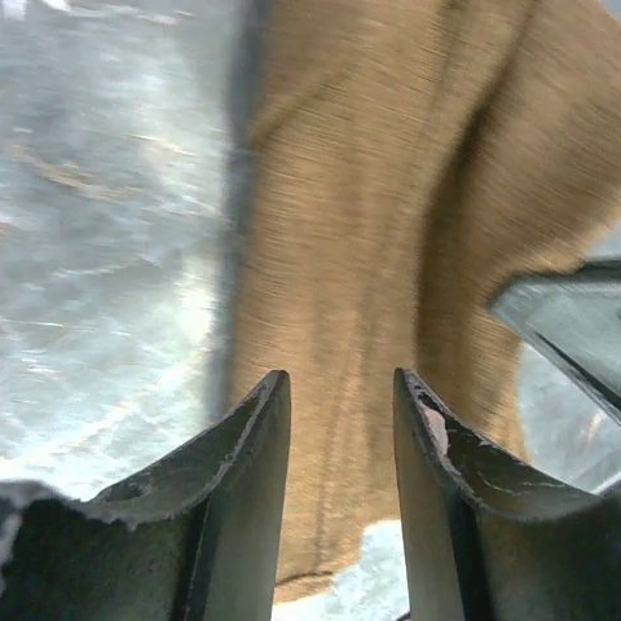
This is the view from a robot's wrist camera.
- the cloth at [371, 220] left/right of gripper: right
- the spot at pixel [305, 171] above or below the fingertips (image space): above
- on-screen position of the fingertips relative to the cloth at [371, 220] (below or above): below
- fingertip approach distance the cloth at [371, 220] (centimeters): 6.4
